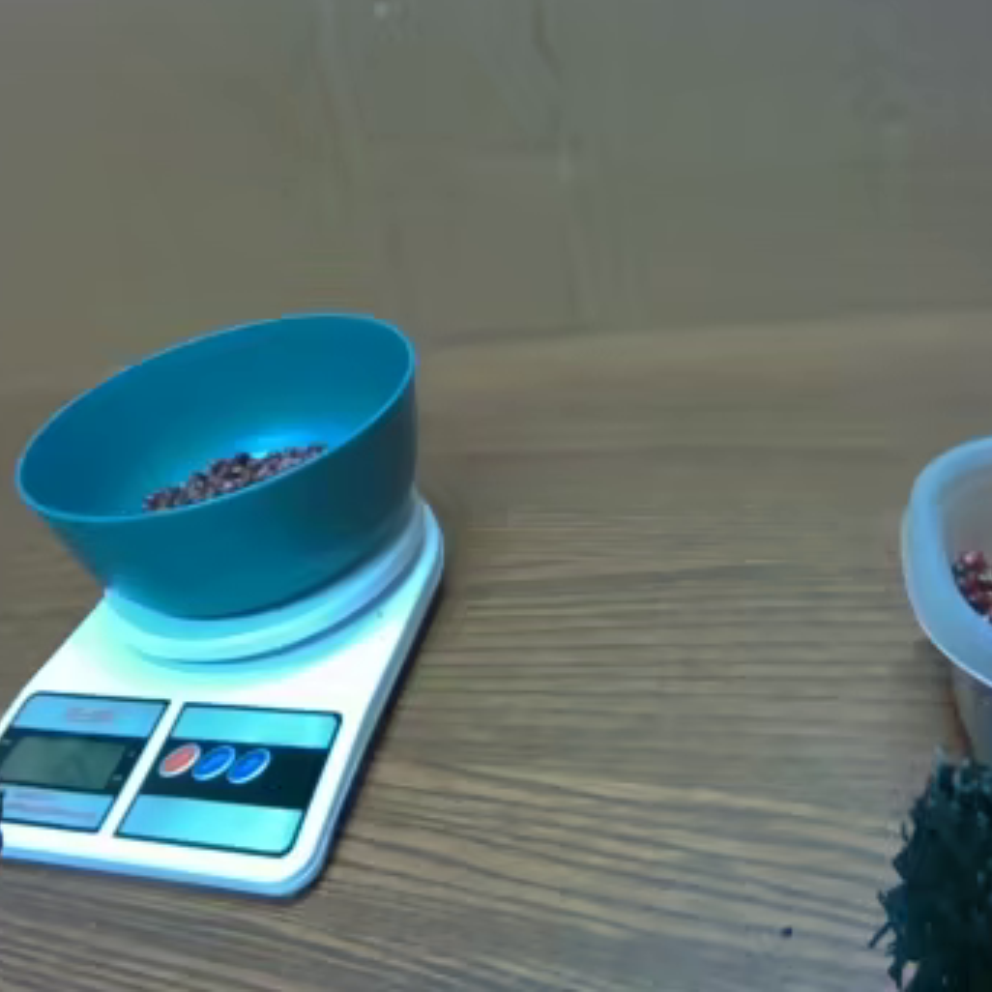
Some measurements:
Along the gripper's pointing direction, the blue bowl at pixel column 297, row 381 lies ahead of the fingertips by thirty-seven centimetres.
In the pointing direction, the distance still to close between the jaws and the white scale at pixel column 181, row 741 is twenty centimetres.
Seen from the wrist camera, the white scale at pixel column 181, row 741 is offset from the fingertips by ten centimetres left.
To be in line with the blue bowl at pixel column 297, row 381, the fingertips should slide eight centimetres left.
